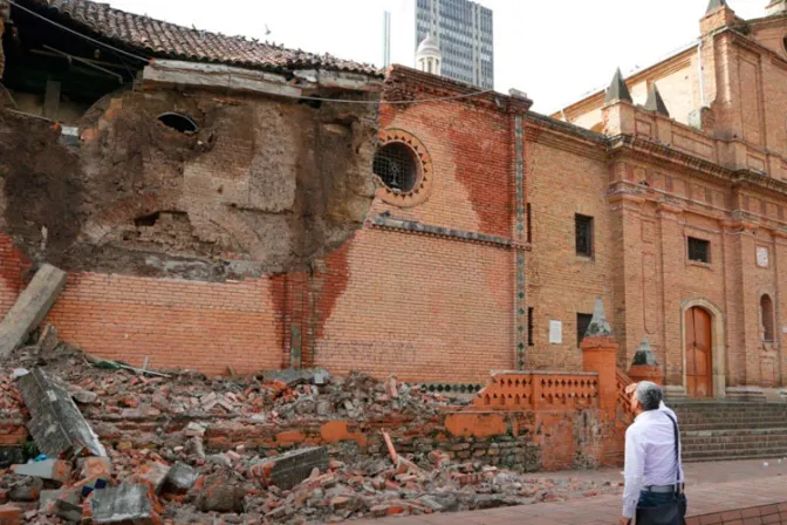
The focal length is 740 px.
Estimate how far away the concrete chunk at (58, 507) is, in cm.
668.4
